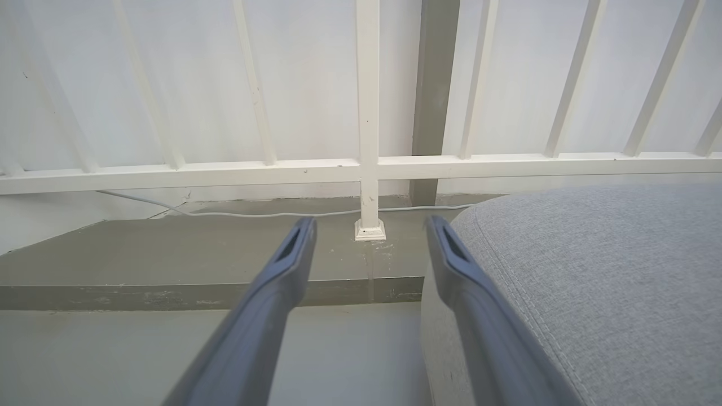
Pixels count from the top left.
### If I'm looking through this camera, how far away is point (139, 392) (m)? Just the number.
0.436

### Point (530, 231) is how far from the camera (m)? Just the number.
0.244

### i need the depth for point (613, 193)
Report lengths in m. Just the number.
0.269

### Less than 1.6 m from the camera: is that where point (125, 243) is?
Yes.

### camera to point (178, 157) longer than camera to point (87, 244)?
No.

### Depth estimate for point (306, 370), please. Report lengths in m. Just the number.
0.465

### Give the 3D distance separating point (125, 243) and point (306, 370). Report lengths in m. Just the number.
0.556

